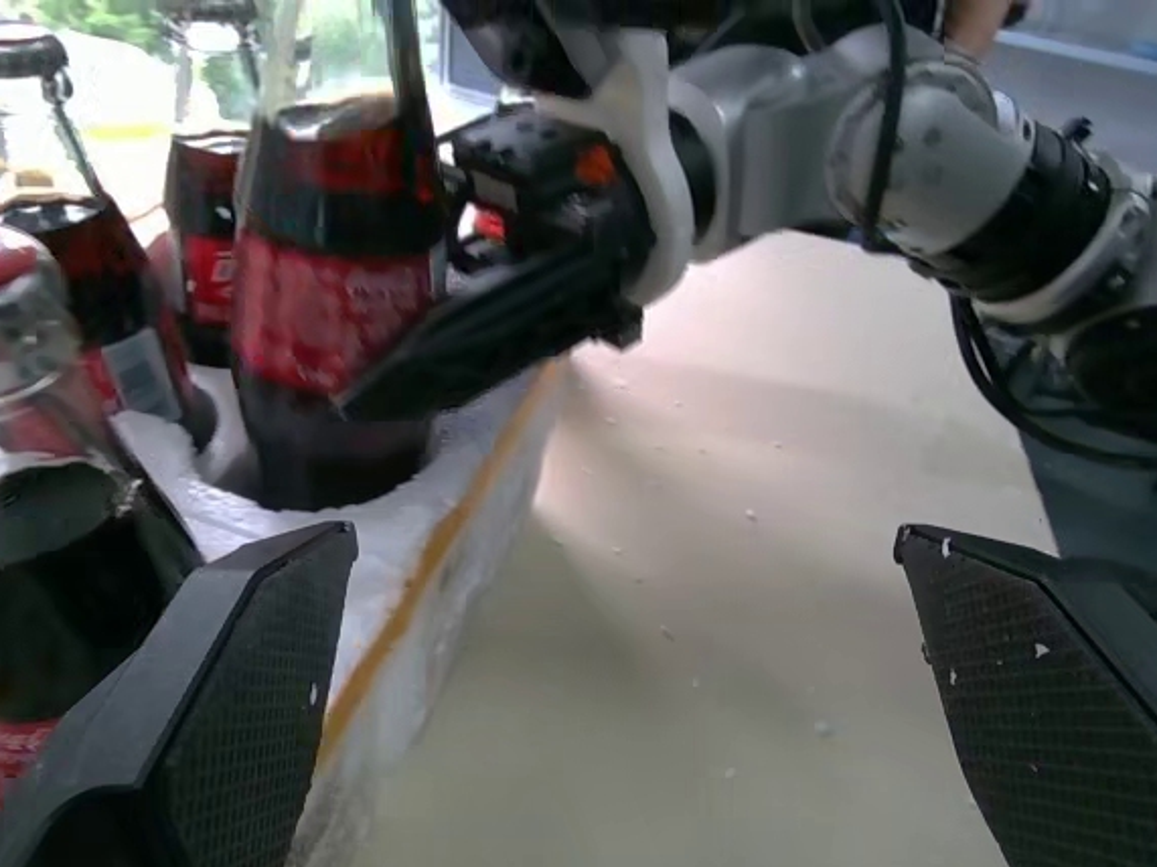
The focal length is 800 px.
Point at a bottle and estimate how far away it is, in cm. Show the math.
Position in the image: (341, 268)
Edge pixels: (235, 251), (442, 257)
Size in the image = sqrt((442 - 235)^2 + (257 - 251)^2) = 207 px
Physical size: about 4.7 cm
Distance from the camera = focal length * physical size / size in the image = 800 * 4.7 / 207 = 18.2 cm
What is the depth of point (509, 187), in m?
0.202
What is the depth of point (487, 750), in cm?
24.9
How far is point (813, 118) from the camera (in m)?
0.237
